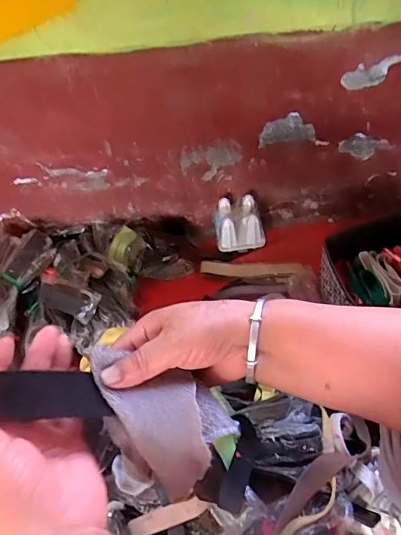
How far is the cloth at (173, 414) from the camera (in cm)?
29.5
